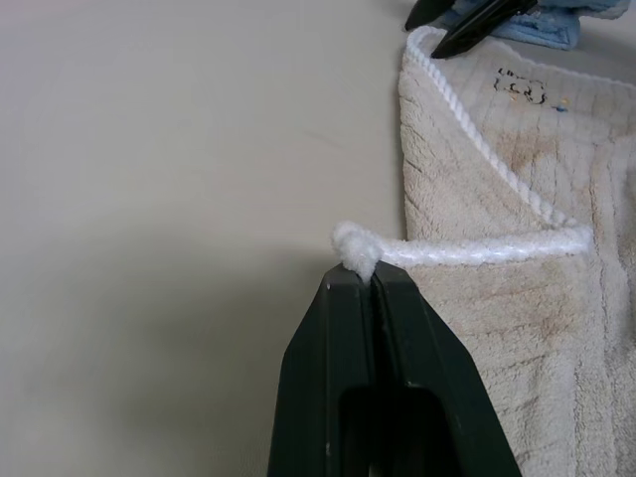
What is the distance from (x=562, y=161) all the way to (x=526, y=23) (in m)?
0.142

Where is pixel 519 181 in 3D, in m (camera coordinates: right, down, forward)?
(0.079, -0.023, 0.153)

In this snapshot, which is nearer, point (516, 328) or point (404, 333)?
point (404, 333)

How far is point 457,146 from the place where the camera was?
16.8cm

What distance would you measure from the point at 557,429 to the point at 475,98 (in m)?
0.169

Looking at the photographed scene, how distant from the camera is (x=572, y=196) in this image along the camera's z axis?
0.499 feet

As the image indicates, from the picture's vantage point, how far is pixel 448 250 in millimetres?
112

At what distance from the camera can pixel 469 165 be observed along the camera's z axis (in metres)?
0.158

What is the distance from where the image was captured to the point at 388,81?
0.744 feet

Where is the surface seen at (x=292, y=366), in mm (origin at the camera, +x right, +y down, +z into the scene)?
(-4, 21, 65)

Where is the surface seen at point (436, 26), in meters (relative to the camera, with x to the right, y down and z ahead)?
(0.080, -0.144, 0.261)

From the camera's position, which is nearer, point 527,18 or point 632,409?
point 632,409

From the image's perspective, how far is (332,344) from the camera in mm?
62

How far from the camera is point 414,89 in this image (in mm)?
205

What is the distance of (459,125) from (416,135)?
0.076ft

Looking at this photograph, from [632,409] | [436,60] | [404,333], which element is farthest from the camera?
[436,60]

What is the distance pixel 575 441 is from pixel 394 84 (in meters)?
0.192

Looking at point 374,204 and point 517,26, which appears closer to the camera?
point 374,204

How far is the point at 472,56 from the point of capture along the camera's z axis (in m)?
0.250

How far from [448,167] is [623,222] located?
0.066 metres

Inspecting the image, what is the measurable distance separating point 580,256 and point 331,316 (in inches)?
3.98

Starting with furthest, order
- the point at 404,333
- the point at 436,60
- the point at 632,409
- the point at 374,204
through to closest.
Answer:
the point at 436,60 → the point at 374,204 → the point at 632,409 → the point at 404,333

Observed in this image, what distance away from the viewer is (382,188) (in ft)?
0.559
